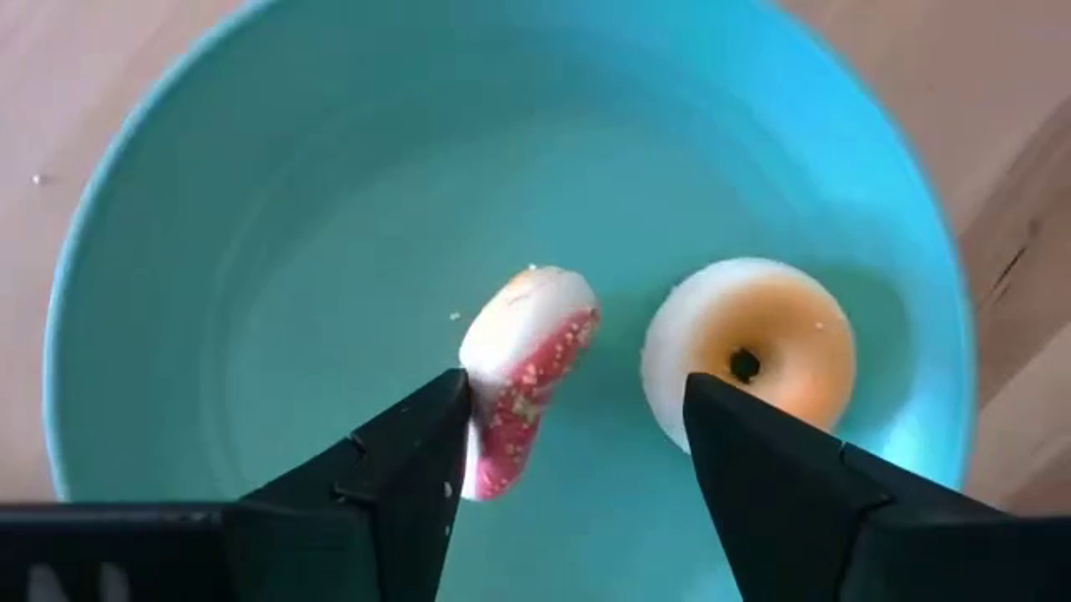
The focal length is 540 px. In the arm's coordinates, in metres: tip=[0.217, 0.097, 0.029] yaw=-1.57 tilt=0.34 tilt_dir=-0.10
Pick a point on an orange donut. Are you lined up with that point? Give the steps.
Orange donut: at (757, 355)
Spot straight below the gripper: (572, 375)
Gap right in the image ≈ 0.044 m
Gap up in the image ≈ 0.007 m
Image right, in the arm's axes = (cos(yaw), sin(yaw)) = (cos(-1.57), sin(-1.57)) = (0.001, -1.000)
Image up, in the arm's axes = (-sin(yaw), cos(yaw)) = (1.000, 0.001)
Move = gap right × image right + gap up × image up = 0.044 × (0.001, -1.000) + 0.007 × (1.000, 0.001) = (0.007, -0.044) m
Target = tip + move = (0.217, 0.097) + (0.007, -0.044) = (0.224, 0.053) m
Distance to move = √(0.007² + (-0.044)²) = 0.045 m
Lined up (within 0.02 m)? 0.045 ≥ 0.02, so no
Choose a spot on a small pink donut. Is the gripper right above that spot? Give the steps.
Small pink donut: at (522, 383)
Spot straight below the gripper: (572, 375)
Gap right in the image ≈ -0.014 m
Gap up in the image ≈ 0.004 m
Image right, in the arm's axes = (cos(yaw), sin(yaw)) = (cos(-1.57), sin(-1.57)) = (0.001, -1.000)
Image up, in the arm's axes = (-sin(yaw), cos(yaw)) = (1.000, 0.001)
Move = gap right × image right + gap up × image up = -0.014 × (0.001, -1.000) + 0.004 × (1.000, 0.001) = (0.004, 0.014) m
Target = tip + move = (0.217, 0.097) + (0.004, 0.014) = (0.221, 0.111) m
Distance to move = √(0.004² + 0.014²) = 0.015 m
Lined up (within 0.02 m)? 0.015 < 0.02, so yes
